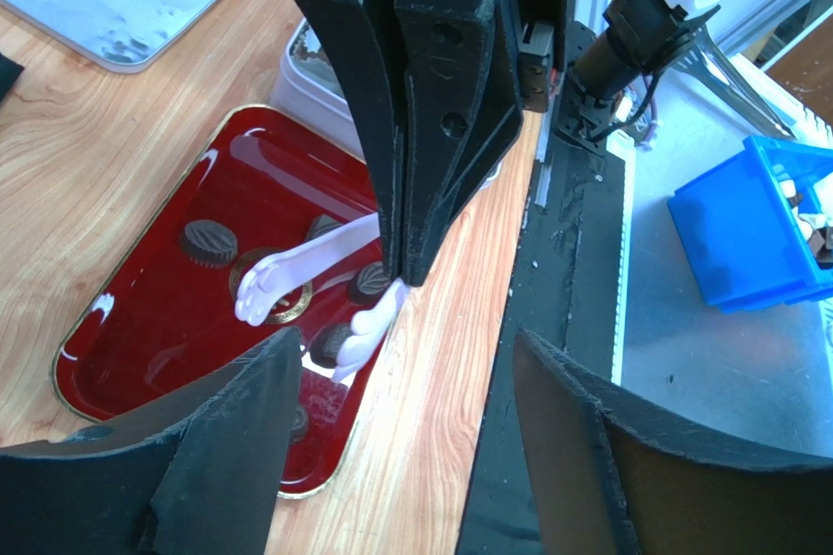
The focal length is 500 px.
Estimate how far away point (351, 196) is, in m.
0.390
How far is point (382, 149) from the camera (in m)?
0.164
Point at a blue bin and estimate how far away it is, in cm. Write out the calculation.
Pixel: (757, 272)
Edge pixels: (745, 139), (805, 299)
Span in pixels = sqrt((805 - 745)^2 + (299 - 139)^2) = 171 px
Physical span: about 16.4 cm
Depth = focal length * physical span / span in pixels = 500 * 16.4 / 171 = 48.0 cm
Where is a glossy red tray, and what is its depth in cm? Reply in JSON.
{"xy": [157, 334], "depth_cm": 29.7}
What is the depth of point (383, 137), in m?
0.160
